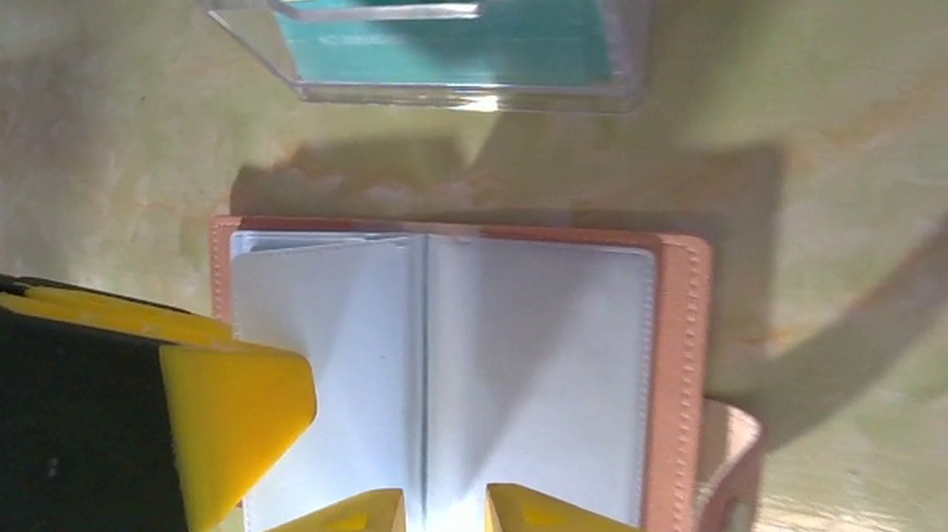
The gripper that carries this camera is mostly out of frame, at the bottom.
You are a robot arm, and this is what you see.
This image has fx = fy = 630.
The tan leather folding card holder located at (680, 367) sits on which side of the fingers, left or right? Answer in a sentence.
The side of the gripper that the tan leather folding card holder located at (680, 367) is on is the right.
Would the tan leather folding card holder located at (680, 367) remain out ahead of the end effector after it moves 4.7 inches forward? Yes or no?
No.
